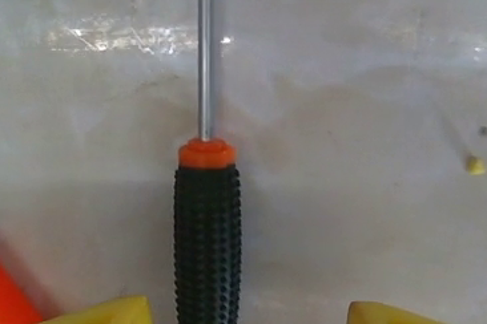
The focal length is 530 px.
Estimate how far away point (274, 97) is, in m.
0.104
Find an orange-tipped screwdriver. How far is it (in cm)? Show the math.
Pixel: (206, 237)
Edge pixels: (178, 153), (234, 153)
Apparent size = 234 - 178 = 56 px
Actual size ~ 1.1 cm
Distance = focal length * actual size / apparent size = 530 * 1.1 / 56 = 10.4 cm
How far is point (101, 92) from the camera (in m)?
0.106
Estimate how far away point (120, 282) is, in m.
0.115
